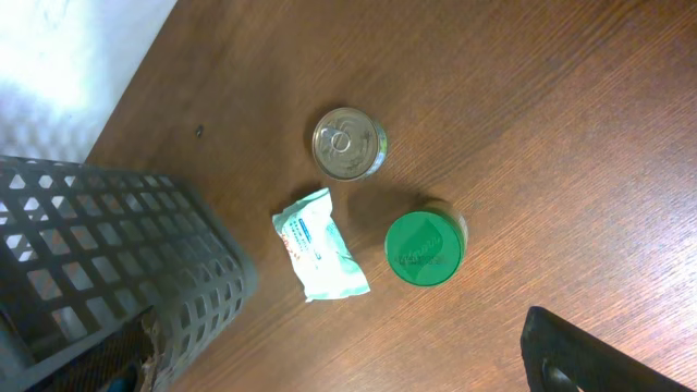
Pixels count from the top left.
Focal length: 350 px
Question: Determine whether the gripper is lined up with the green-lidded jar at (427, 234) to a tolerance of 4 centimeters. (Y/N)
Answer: N

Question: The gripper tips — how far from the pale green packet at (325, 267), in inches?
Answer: It measures 11.5 inches.

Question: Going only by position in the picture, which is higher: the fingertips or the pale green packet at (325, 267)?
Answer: In the picture, the pale green packet at (325, 267) appears higher than the fingertips.

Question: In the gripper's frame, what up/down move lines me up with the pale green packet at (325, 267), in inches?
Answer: Move the gripper 6.3 inches down.

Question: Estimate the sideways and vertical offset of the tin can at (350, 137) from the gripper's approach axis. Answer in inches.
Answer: To line the gripper up with the tin can at (350, 137) in its own frame, it should move 0.1 inches right and 1.1 inches down.

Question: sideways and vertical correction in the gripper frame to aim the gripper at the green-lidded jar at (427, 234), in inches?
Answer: The gripper should go 2.7 inches right and 3.2 inches down.

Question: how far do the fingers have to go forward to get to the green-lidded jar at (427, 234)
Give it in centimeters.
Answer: 18.5 centimeters in the pointing direction.

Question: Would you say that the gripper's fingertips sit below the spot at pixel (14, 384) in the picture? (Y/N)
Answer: N.

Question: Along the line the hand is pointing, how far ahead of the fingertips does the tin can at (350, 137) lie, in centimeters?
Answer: Roughly 28.7 centimeters.

